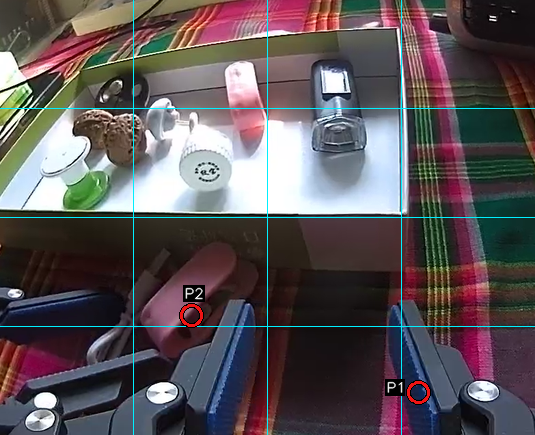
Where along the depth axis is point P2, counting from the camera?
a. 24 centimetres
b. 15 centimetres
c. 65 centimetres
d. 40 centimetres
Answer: b.
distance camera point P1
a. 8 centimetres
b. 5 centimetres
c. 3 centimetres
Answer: a.
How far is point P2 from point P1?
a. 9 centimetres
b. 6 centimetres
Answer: a.
